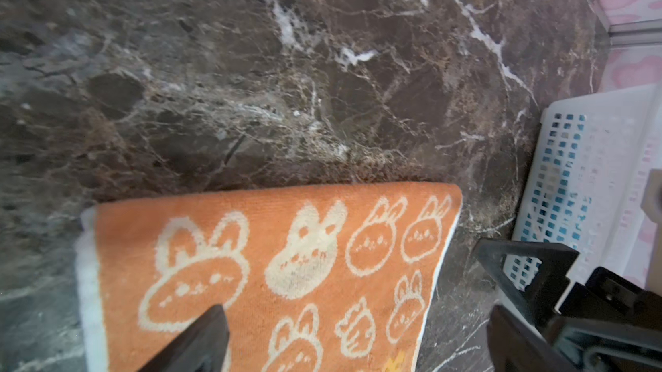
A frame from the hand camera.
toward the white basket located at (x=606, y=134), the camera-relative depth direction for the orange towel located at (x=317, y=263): farther
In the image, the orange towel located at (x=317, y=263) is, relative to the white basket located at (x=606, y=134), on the left.
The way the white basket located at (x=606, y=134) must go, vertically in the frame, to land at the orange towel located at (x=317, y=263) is down.
